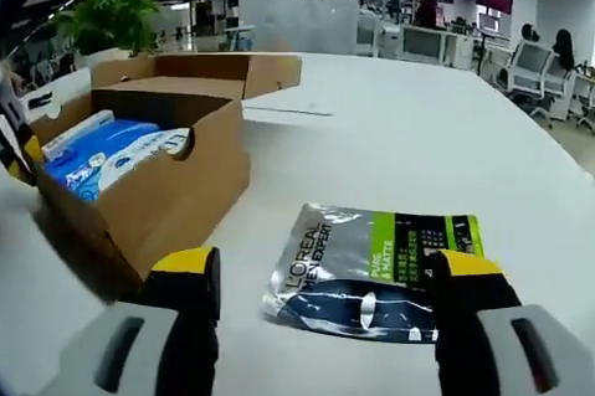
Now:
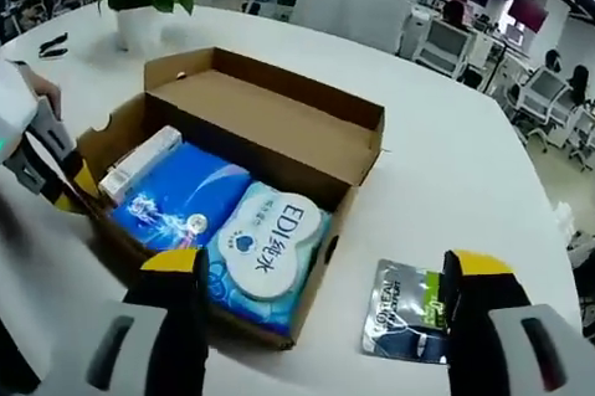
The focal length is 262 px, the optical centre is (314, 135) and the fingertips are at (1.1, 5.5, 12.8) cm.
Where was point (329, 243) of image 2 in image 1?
[187, 139]
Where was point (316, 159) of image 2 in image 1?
[208, 93]
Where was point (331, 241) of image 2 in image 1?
[189, 140]
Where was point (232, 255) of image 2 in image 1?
[108, 170]
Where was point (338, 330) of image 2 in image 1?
[244, 295]
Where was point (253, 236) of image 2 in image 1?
[132, 157]
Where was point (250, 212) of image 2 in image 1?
[139, 143]
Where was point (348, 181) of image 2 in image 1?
[229, 97]
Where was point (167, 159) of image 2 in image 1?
[97, 129]
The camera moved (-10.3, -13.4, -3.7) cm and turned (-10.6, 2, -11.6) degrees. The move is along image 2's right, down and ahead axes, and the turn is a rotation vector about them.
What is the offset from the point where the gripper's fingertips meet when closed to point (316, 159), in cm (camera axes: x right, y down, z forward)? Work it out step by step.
Same point in image 1: (208, 93)
Lens distortion: small
Corrected for the turn = (208, 93) rotated by (10.6, -2, 11.6) degrees = (207, 17)
Parallax in y = 17 - 159 = -142 px
Pixels from centre = 17 - 135 = -118 px
Depth = (focal length · move down - pixels from centre · move ahead) / parallax = (262 · (-13.4) - (-118) · (-3.7)) / (-142) = (-3510.8 - 436.6) / (-142) = -3947.4 / (-142) = 27.8 cm
Right of the camera = (x - centre x) · depth / focal length = (316 - 314) · 27.8 / 262 = 0.2 cm
Down from the camera = (y - centre y) · depth / focal length = (159 - 135) · 27.8 / 262 = 2.5 cm
Offset = (right, down, depth) - fingertips = (0.2, 2.5, 27.8) - (1.1, 5.5, 12.8) = (-0.9, -3.0, 15.0) cm
Is that point where the fingertips would close? no
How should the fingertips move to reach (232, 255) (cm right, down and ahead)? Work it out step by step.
Same point in image 1: (108, 170)
Lens distortion: too large to triangulate
Depth by eye ≈ 19.3 cm
Right of the camera ≈ -6.8 cm
Down from the camera ≈ 9.9 cm
Offset = (right, down, depth) - fingertips = (-6.8, 9.9, 19.3) - (1.1, 5.5, 12.8) = (-7.9, 4.4, 6.5) cm
Is that point where the fingertips would close? no
